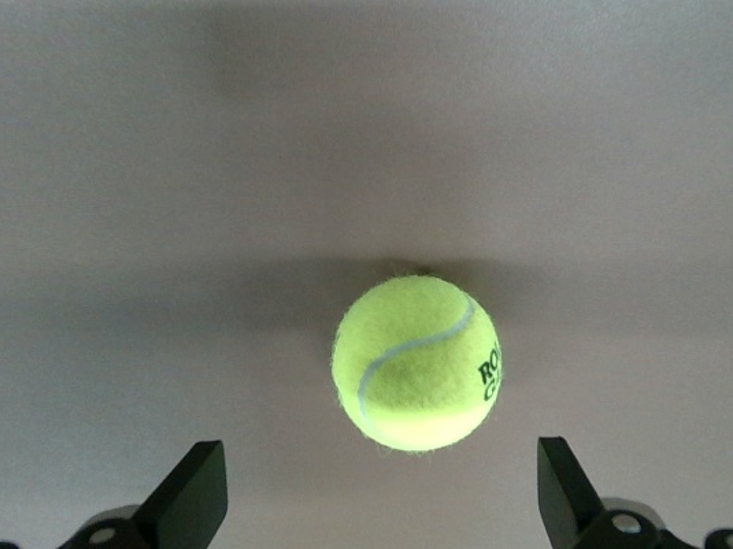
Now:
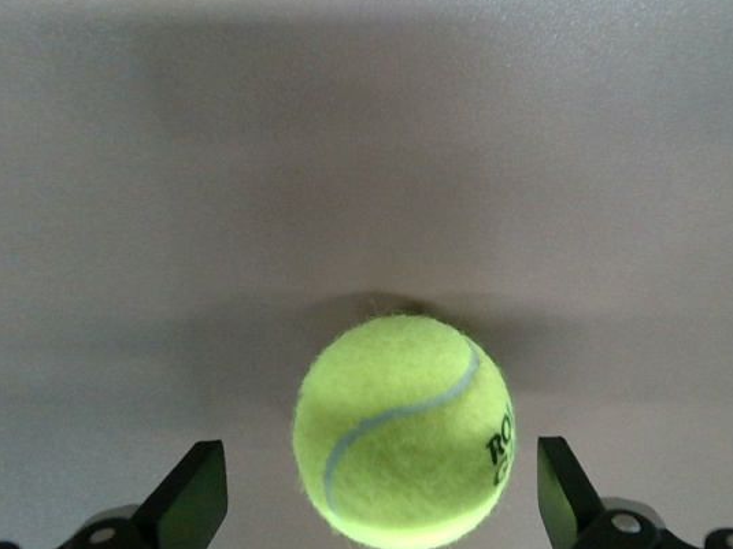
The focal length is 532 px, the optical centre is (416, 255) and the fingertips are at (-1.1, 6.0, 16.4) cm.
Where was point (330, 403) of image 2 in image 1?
[362, 338]
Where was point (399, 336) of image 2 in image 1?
[413, 289]
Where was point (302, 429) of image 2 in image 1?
[340, 359]
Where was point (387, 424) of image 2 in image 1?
[405, 352]
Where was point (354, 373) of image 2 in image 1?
[380, 316]
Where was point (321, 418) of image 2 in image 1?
[355, 350]
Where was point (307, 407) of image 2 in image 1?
[344, 342]
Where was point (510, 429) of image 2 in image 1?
[497, 360]
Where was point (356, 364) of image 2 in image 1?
[381, 310]
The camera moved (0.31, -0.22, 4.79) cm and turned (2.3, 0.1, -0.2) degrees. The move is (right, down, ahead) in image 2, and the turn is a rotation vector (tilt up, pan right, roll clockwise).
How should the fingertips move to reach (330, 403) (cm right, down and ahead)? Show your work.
In image 1: (362, 338)
Lens distortion: small
With the camera's turn undone = (362, 338) rotated by (-2.3, -0.1, 0.2) degrees = (360, 360)
Disparity in y = 360 - 403 = -43 px
Pixels from centre = 360 - 255 = 105 px
Depth = (focal length * move down - pixels from centre * move ahead) / disparity = (532 * (-0.22) - 105 * 4.79) / (-43) = (-117.04 - 502.95) / (-43) = -619.99 / (-43) = 14.4 cm
Right of the camera = (x - centre x) * depth / focal length = (330 - 416) * 14.4 / 532 = -2.3 cm
Down from the camera = (y - centre y) * depth / focal length = (403 - 255) * 14.4 / 532 = 4.0 cm
Offset = (right, down, depth) - fingertips = (-2.3, 4.0, 14.4) - (-1.1, 6.0, 16.4) = (-1.2, -2.0, -2.0) cm
Between the fingers? no
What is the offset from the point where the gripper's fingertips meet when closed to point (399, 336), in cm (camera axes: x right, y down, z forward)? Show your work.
In image 1: (413, 289)
Lens distortion: small
With the camera's turn undone = (413, 289) rotated by (-2.3, -0.1, 0.2) degrees = (412, 310)
Disparity in y = 310 - 336 = -26 px
Pixels from centre = 310 - 255 = 55 px
Depth = (focal length * move down - pixels from centre * move ahead) / disparity = (532 * (-0.22) - 55 * 4.79) / (-26) = (-117.04 - 263.45) / (-26) = -380.49 / (-26) = 14.6 cm
Right of the camera = (x - centre x) * depth / focal length = (399 - 416) * 14.6 / 532 = -0.5 cm
Down from the camera = (y - centre y) * depth / focal length = (336 - 255) * 14.6 / 532 = 2.2 cm
Offset = (right, down, depth) - fingertips = (-0.5, 2.2, 14.6) - (-1.1, 6.0, 16.4) = (0.6, -3.8, -1.8) cm
Between the fingers? no
